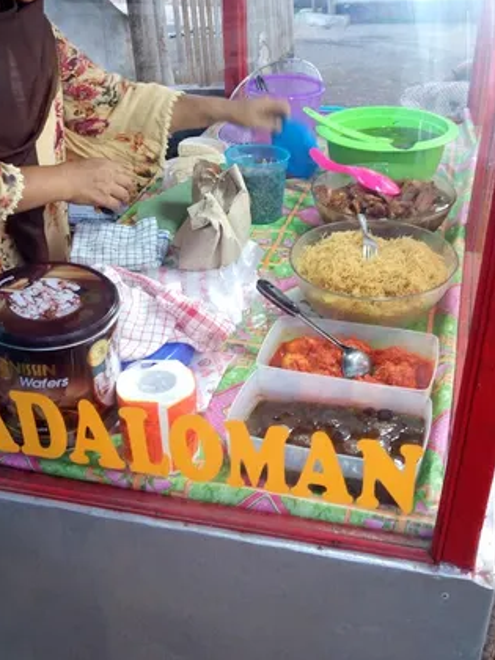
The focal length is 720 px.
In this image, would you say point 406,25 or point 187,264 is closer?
point 187,264

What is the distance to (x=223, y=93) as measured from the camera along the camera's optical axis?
254 cm

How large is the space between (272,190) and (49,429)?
0.93 metres

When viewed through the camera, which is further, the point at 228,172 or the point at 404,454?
the point at 228,172

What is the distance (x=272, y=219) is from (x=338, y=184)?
0.20m

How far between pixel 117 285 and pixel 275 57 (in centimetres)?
140

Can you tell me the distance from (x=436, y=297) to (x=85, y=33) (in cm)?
185

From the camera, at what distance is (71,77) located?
1794 millimetres

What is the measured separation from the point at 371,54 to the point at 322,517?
2034 mm

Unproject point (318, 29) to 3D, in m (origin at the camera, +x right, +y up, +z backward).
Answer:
(0.26, 1.09, -2.60)

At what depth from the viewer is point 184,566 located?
1261mm

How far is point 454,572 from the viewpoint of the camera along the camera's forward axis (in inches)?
43.1

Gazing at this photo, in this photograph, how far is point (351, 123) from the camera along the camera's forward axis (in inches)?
78.8

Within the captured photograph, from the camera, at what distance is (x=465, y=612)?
113cm

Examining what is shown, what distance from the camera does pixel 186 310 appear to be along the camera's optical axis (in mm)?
1364

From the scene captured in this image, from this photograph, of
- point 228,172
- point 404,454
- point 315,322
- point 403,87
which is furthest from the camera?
point 403,87

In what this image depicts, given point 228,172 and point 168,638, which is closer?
point 168,638

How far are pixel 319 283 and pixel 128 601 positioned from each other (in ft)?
2.32

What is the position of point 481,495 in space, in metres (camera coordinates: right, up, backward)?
(0.33, -0.23, -1.01)

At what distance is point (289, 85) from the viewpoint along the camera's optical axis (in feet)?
7.35

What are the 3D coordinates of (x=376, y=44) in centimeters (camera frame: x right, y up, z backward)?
(49, 108, -271)

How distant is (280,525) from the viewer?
1.17 meters

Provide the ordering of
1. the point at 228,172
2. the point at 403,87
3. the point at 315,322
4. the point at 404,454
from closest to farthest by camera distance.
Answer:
the point at 404,454 < the point at 315,322 < the point at 228,172 < the point at 403,87
